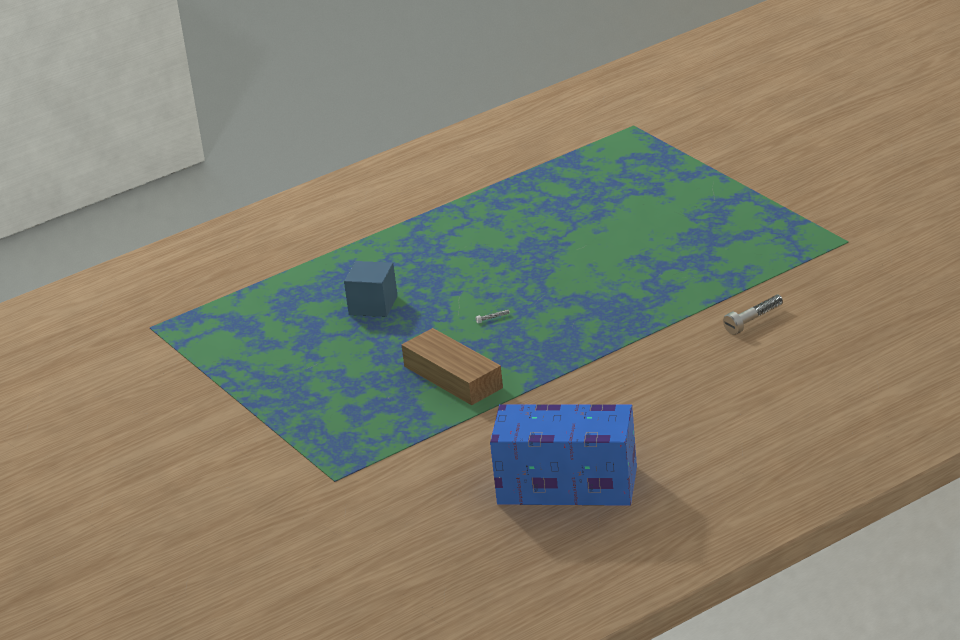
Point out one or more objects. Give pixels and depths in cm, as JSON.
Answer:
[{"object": "cube", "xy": [370, 288], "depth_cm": 261.7}, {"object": "block", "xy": [452, 366], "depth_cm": 248.9}]

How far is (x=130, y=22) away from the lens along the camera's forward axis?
4725 mm

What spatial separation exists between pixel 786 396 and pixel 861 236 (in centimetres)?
31.6

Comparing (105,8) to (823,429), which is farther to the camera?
(105,8)

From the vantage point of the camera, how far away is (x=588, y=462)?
2289 mm

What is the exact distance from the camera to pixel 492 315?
260.5 centimetres

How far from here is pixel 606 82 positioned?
10.020 feet

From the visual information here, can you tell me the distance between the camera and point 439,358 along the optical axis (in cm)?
250.3

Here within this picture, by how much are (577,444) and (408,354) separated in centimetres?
30.8

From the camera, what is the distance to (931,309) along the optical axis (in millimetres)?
2546

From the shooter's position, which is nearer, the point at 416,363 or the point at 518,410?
the point at 518,410

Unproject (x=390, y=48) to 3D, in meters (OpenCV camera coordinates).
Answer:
(-0.190, -0.577, 5.311)

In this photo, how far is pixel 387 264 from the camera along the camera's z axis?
2.642m

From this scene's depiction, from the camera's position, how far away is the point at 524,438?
90.22 inches

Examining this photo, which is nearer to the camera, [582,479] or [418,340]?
[582,479]

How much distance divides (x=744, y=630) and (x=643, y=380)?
1.159 metres

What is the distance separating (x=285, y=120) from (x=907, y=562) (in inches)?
74.88

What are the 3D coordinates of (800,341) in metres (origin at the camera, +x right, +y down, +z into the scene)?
(0.323, 0.022, 2.519)
